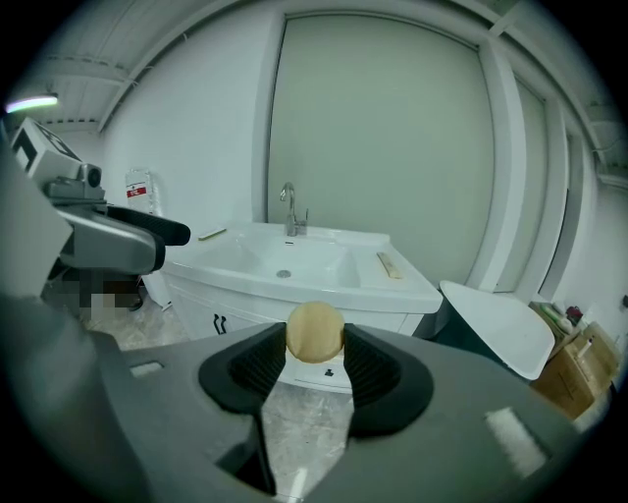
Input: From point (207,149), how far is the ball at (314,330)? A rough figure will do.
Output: around 1126 millimetres
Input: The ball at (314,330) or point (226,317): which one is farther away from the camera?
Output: point (226,317)
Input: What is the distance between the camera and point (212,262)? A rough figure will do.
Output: around 550 millimetres
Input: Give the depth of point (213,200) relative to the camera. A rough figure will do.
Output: around 820 millimetres
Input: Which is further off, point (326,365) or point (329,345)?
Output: point (326,365)
